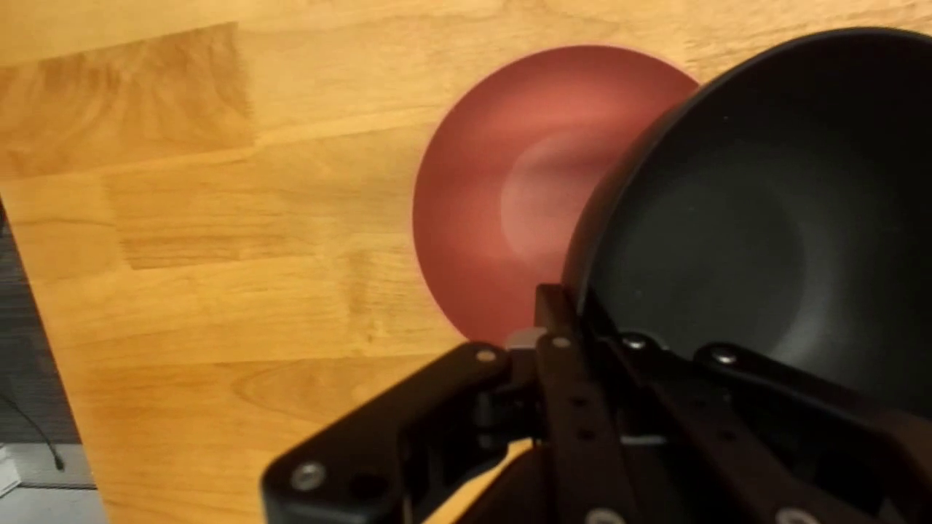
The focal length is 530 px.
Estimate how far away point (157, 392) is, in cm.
43.0
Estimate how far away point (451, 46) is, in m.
0.318
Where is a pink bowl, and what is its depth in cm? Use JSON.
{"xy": [539, 132], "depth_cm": 31.4}
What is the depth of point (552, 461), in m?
0.082
